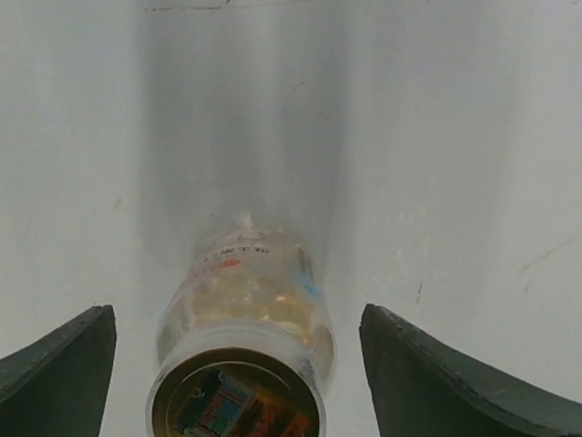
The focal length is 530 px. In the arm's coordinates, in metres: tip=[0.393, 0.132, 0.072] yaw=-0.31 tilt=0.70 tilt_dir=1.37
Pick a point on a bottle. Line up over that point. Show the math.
Bottle: at (244, 340)
Going straight down, the gripper lands at: (236, 315)
Gap right in the image ≈ 0.005 m
Gap up in the image ≈ 0.006 m (as if seen from straight overhead; perspective puts the point's pixel below the landing spot)
Image right, in the arm's axes = (cos(yaw), sin(yaw)) = (cos(-0.31), sin(-0.31)) = (0.952, -0.305)
Image up, in the arm's axes = (-sin(yaw), cos(yaw)) = (0.305, 0.952)
Move = gap right × image right + gap up × image up = 0.005 × (0.952, -0.305) + 0.006 × (0.305, 0.952) = (0.007, 0.004) m
New position = tip + move = (0.393, 0.132) + (0.007, 0.004) = (0.400, 0.136) m
Length of the move = √(0.007² + 0.004²) = 0.008 m
Lined up before moving (within 0.02 m)? 0.008 < 0.02, so yes
